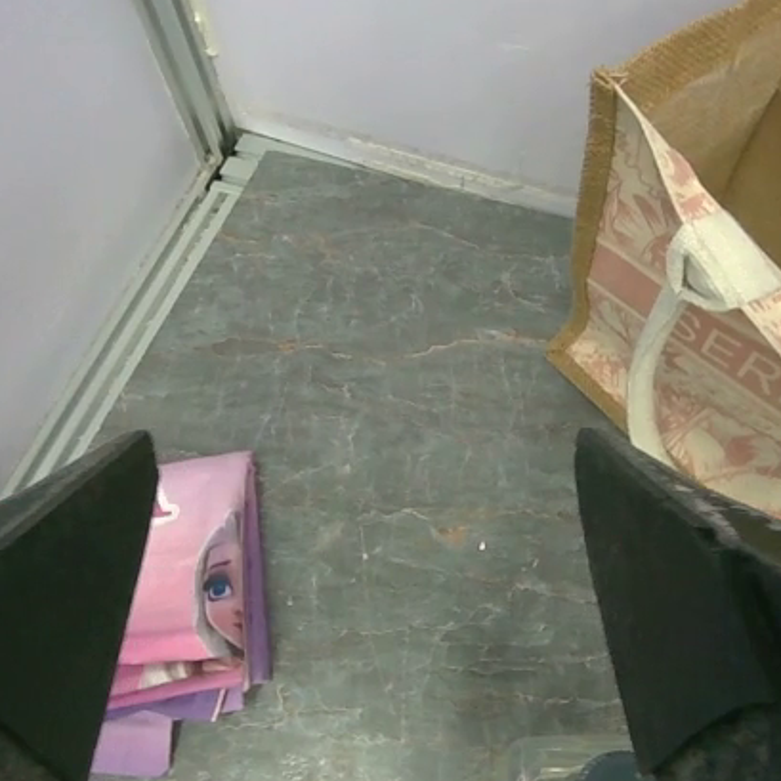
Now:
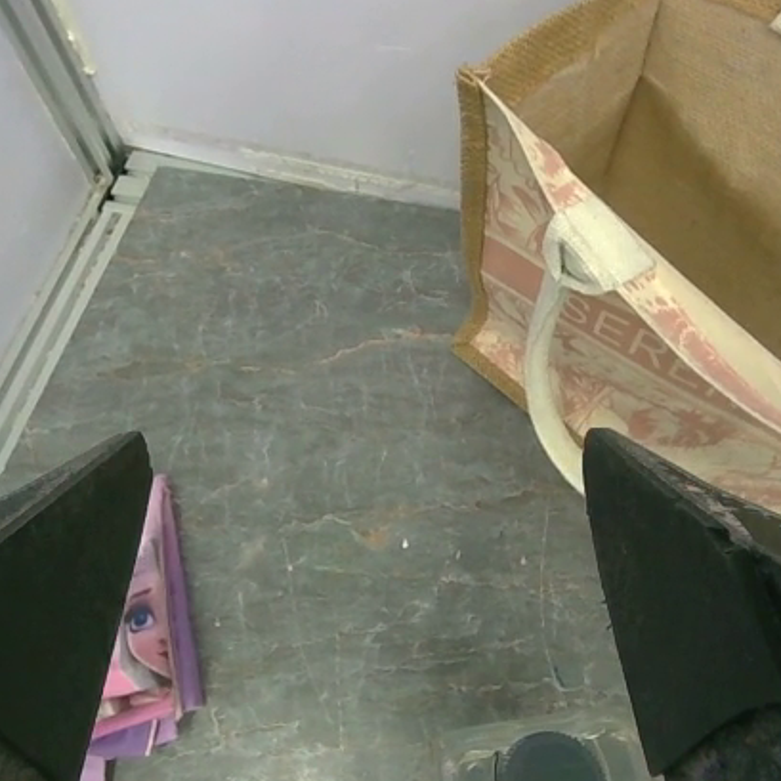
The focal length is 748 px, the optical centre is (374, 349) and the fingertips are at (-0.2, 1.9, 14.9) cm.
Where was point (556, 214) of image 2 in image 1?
[684, 225]
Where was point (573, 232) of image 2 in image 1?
[701, 245]
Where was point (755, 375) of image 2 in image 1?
out of view
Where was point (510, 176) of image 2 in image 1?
[633, 184]
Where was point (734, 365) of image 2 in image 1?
out of view
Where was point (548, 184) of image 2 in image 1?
[677, 194]
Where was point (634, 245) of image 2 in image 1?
[762, 264]
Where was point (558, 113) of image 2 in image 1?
[689, 123]
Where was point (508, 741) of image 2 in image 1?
[582, 759]
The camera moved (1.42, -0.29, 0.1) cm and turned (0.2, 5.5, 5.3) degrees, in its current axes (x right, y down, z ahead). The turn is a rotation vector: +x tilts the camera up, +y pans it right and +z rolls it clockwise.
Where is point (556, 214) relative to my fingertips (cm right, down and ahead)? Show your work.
In image 1: (684, 225)
Lens distortion: small
Corrected for the turn = (684, 225) rotated by (-0.2, -5.5, -5.3) degrees = (591, 208)
Disparity in x = 591 - 556 = 35 px
Pixels from centre = 591 - 374 = 217 px
Depth = (focal length · move right - pixels from centre · move ahead) / disparity = (748 · 1.42 - 217 · 0.1) / 35 = (1062.16 - 21.7) / 35 = 1040.46 / 35 = 29.7 cm
Right of the camera = (x - centre x) · depth / focal length = (556 - 374) · 29.7 / 748 = 7.2 cm
Down from the camera = (y - centre y) · depth / focal length = (214 - 349) · 29.7 / 748 = -5.4 cm
Offset = (right, down, depth) - fingertips = (7.2, -5.4, 29.7) - (-0.2, 1.9, 14.9) = (7.4, -7.3, 14.8) cm
Between the fingers? no
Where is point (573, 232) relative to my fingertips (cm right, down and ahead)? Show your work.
In image 1: (701, 245)
Lens distortion: small
Corrected for the turn = (701, 245) rotated by (-0.2, -5.5, -5.3) degrees = (608, 226)
Disparity in x = 608 - 573 = 35 px
Pixels from centre = 608 - 374 = 234 px
Depth = (focal length · move right - pixels from centre · move ahead) / disparity = (748 · 1.42 - 234 · 0.1) / 35 = (1062.16 - 23.4) / 35 = 1038.76 / 35 = 29.7 cm
Right of the camera = (x - centre x) · depth / focal length = (573 - 374) · 29.7 / 748 = 7.9 cm
Down from the camera = (y - centre y) · depth / focal length = (232 - 349) · 29.7 / 748 = -4.6 cm
Offset = (right, down, depth) - fingertips = (7.9, -4.6, 29.7) - (-0.2, 1.9, 14.9) = (8.1, -6.5, 14.8) cm
Between the fingers? no
